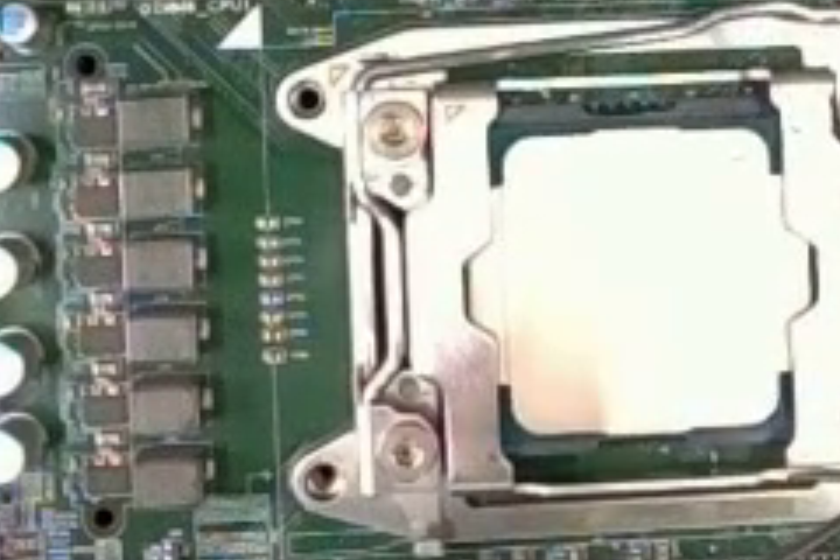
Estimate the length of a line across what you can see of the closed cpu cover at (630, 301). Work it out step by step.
Actual size: about 7.5 cm
Opposite edges: (616, 24), (643, 534)
Apparent size = sqrt((643 - 616)^2 + (534 - 24)^2) = 511 px
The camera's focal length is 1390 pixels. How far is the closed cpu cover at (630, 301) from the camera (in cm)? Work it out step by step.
Depth = focal length * actual size / apparent size = 1390 * 7.5 / 511 = 20.4 cm
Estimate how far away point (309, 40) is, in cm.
20.4
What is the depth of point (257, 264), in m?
0.203
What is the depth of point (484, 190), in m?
0.197
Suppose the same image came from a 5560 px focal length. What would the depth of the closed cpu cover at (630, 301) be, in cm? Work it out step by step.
Depth = focal length * actual size / apparent size = 5560 * 7.5 / 511 = 81.6 cm
